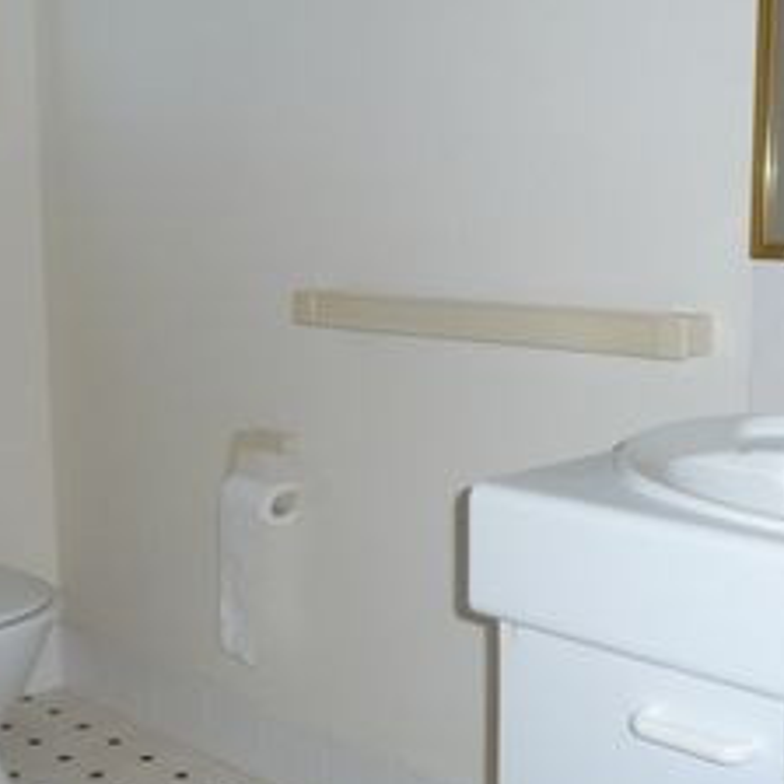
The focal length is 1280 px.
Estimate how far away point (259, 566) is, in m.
2.127
